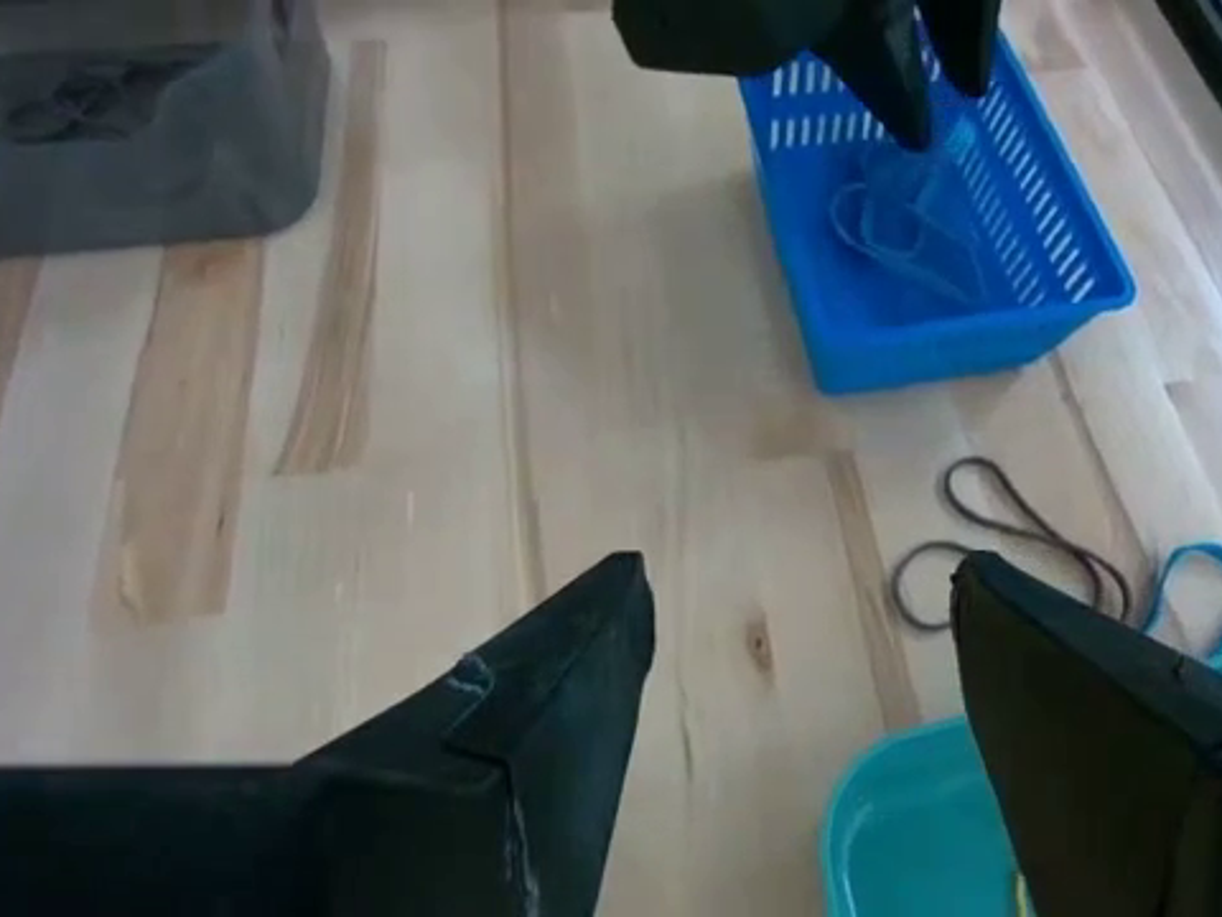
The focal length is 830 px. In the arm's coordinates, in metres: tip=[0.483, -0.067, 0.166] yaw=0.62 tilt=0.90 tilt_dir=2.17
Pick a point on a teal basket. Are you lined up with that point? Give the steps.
Teal basket: pixel (912, 836)
Spot straight below the gripper: (755, 793)
Error right in the picture ≈ 0.047 m
Error up in the picture ≈ -0.011 m
Picture right, in the arm's axes = (cos(yaw), sin(yaw)) = (cos(0.62), sin(0.62)) = (0.814, 0.581)
Picture up, in the arm's axes = (-sin(yaw), cos(yaw)) = (-0.581, 0.814)
Move = error right * picture right + error up * picture up = 0.047 * (0.814, 0.581) + (-0.011) * (-0.581, 0.814) = (0.045, 0.018) m
Target = tip + move = (0.483, -0.067) + (0.045, 0.018) = (0.528, -0.049) m
Distance to move = sqrt(0.045^2 + 0.018^2) = 0.048 m
Lined up (within 0.02 m)? 0.048 >= 0.02, so no
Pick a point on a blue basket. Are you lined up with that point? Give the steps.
Blue basket: pixel (889, 332)
Spot straight below the gripper: (755, 793)
Error right in the picture ≈ 0.040 m
Error up in the picture ≈ 0.130 m
Picture right, in the arm's axes = (cos(yaw), sin(yaw)) = (cos(0.62), sin(0.62)) = (0.814, 0.581)
Picture up, in the arm's axes = (-sin(yaw), cos(yaw)) = (-0.581, 0.814)
Move = error right * picture right + error up * picture up = 0.040 * (0.814, 0.581) + 0.130 * (-0.581, 0.814) = (-0.043, 0.129) m
Target = tip + move = (0.483, -0.067) + (-0.043, 0.129) = (0.440, 0.062) m
Distance to move = sqrt((-0.043)^2 + 0.129^2) = 0.136 m
Lined up (within 0.02 m)? 0.136 >= 0.02, so no
